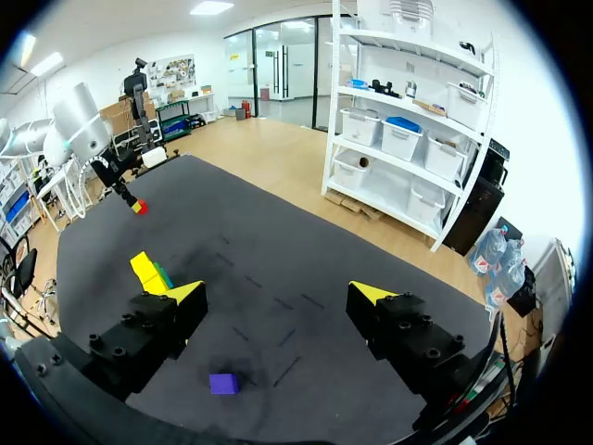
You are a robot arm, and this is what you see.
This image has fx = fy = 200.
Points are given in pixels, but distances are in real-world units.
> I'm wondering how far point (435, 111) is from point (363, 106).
about 30.8 in
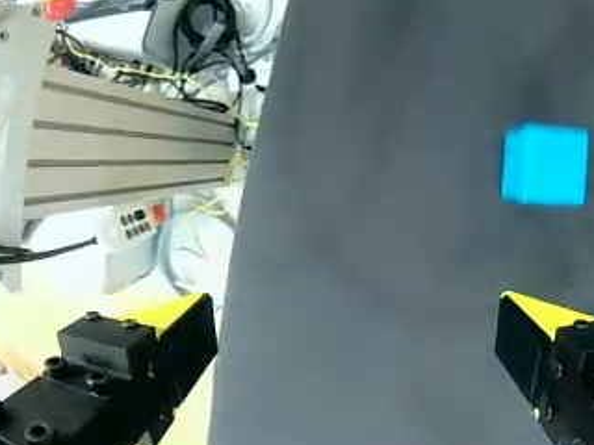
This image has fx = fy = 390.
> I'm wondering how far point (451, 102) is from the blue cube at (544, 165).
about 2.1 in
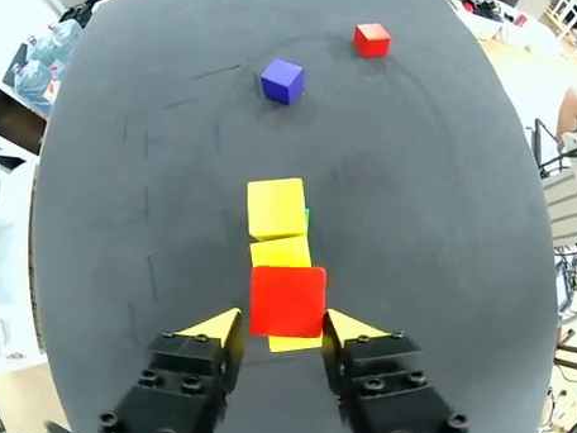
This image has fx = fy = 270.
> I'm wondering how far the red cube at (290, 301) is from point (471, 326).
about 8.5 in
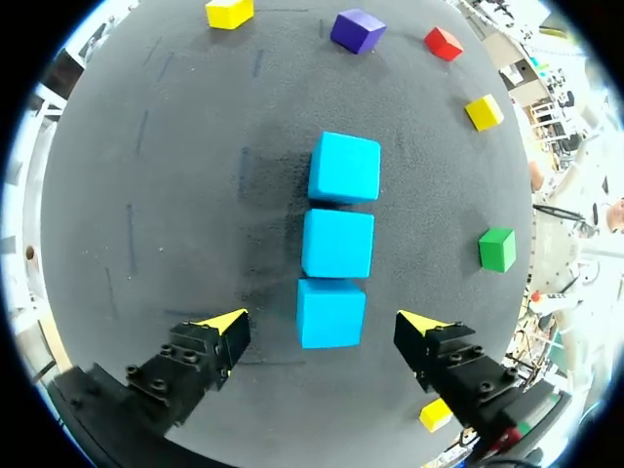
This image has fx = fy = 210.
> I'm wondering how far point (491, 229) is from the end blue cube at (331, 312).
about 7.2 in
